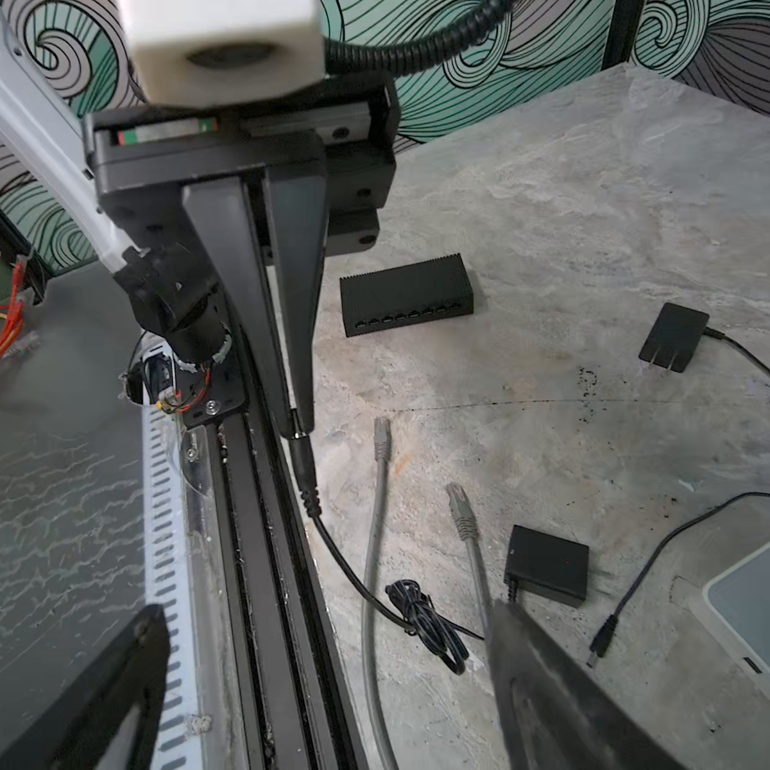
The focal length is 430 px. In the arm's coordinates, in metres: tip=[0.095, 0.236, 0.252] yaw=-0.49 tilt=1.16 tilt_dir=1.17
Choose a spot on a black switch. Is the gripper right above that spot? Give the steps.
Black switch: pixel (410, 294)
Spot straight below the gripper: (400, 713)
Offset right in the image ≈ 0.054 m
Offset up in the image ≈ 0.341 m
Image right, in the arm's axes = (cos(yaw), sin(yaw)) = (cos(-0.49), sin(-0.49)) = (0.882, -0.471)
Image up, in the arm's axes = (-sin(yaw), cos(yaw)) = (0.471, 0.882)
Move = offset right × image right + offset up × image up = 0.054 × (0.882, -0.471) + 0.341 × (0.471, 0.882) = (0.208, 0.275) m
Target = tip + move = (0.095, 0.236) + (0.208, 0.275) = (0.303, 0.511) m
Length of the move = √(0.208² + 0.275²) = 0.345 m
Lined up (within 0.02 m)? 0.345 ≥ 0.02, so no
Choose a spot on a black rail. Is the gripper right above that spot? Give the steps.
Black rail: pixel (261, 599)
Spot straight below the gripper: (400, 713)
Offset right in the image ≈ -0.101 m
Offset up in the image ≈ 0.071 m
Image right, in the arm's axes = (cos(yaw), sin(yaw)) = (cos(-0.49), sin(-0.49)) = (0.882, -0.471)
Image up, in the arm's axes = (-sin(yaw), cos(yaw)) = (0.471, 0.882)
Move = offset right × image right + offset up × image up = -0.101 × (0.882, -0.471) + 0.071 × (0.471, 0.882) = (-0.056, 0.110) m
Target = tip + move = (0.095, 0.236) + (-0.056, 0.110) = (0.039, 0.346) m
Length of the move = √((-0.056)² + 0.110²) = 0.123 m
Lined up (within 0.02 m)? 0.123 ≥ 0.02, so no
